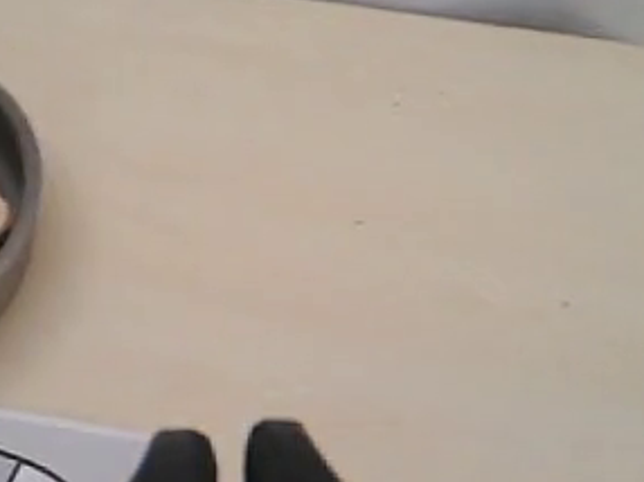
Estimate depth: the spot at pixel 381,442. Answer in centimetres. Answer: approximately 45.6 centimetres
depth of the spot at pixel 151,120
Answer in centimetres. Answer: approximately 55.4 centimetres
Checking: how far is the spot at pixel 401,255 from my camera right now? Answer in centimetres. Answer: approximately 51.0 centimetres
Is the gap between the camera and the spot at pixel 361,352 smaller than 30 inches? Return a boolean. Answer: true
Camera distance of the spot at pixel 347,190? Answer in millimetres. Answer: approximately 531 millimetres
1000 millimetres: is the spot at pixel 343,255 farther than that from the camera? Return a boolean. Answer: false
